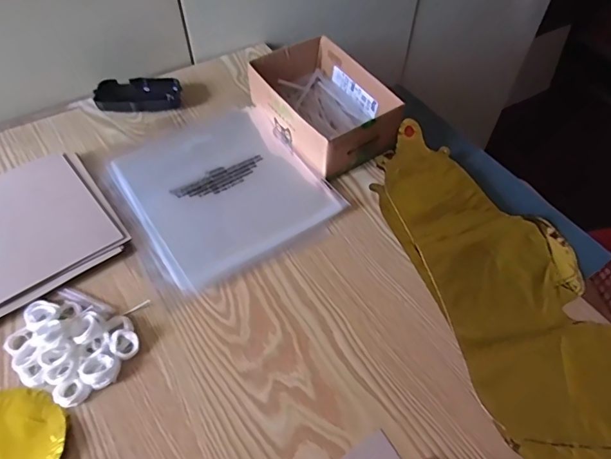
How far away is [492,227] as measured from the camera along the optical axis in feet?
1.735

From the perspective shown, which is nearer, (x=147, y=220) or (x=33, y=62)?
(x=147, y=220)

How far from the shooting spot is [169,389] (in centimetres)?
42.1

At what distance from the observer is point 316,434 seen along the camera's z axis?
39.6 cm

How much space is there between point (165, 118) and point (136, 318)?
303 mm

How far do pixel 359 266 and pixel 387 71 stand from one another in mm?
708

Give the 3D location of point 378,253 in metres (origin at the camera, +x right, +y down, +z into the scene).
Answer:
(0.084, 0.027, 0.509)

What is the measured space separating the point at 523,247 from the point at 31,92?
70.0cm

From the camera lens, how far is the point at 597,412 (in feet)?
1.327

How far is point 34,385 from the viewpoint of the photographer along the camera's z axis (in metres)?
0.419

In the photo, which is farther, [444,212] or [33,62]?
[33,62]

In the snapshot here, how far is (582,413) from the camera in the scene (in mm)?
403

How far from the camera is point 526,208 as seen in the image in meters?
0.598

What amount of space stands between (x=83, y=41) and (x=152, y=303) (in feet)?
1.451

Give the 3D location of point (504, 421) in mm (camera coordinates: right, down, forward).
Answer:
(181, 175, 399)

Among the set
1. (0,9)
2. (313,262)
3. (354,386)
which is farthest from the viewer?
(0,9)

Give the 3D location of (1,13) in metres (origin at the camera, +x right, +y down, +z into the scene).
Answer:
(-0.400, -0.285, 0.625)

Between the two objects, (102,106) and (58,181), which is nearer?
(58,181)

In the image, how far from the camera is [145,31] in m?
0.706

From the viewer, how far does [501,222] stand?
536mm

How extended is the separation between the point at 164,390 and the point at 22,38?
0.535 metres

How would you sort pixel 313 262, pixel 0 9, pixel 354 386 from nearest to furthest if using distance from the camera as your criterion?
pixel 354 386 → pixel 313 262 → pixel 0 9

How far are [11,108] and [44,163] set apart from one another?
163 mm
